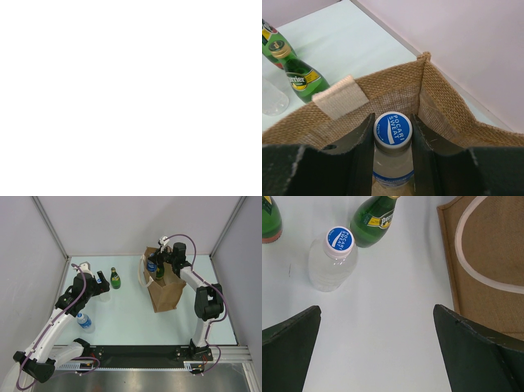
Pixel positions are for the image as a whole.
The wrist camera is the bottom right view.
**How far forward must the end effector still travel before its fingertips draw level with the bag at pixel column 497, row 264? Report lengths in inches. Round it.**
7 in

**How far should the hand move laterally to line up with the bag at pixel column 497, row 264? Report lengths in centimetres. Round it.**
22 cm right

